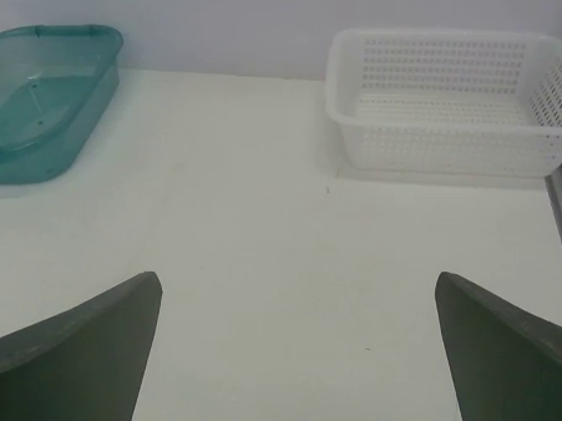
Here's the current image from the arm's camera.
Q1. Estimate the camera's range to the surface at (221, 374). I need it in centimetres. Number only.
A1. 48.0

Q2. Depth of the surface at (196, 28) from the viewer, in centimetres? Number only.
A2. 85.8

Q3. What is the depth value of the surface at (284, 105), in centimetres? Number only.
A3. 83.6

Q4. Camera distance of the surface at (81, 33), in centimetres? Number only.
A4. 89.1

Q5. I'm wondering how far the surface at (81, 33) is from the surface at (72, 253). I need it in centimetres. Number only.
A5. 47.8

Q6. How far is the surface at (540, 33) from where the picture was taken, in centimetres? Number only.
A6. 75.4

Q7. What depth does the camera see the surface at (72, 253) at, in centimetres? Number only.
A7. 60.7

